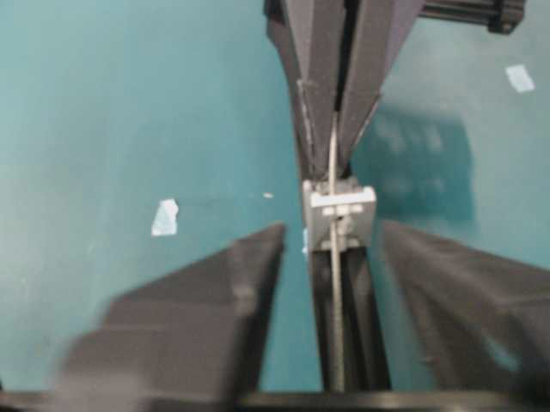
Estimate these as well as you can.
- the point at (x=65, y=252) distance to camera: 0.24 m
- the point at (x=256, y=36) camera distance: 0.31 m
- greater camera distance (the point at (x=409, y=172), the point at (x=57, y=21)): the point at (x=57, y=21)
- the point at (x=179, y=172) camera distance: 0.26 m
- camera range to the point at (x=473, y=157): 0.25 m
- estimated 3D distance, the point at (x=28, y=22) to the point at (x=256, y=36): 0.14 m
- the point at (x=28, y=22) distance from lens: 0.34 m
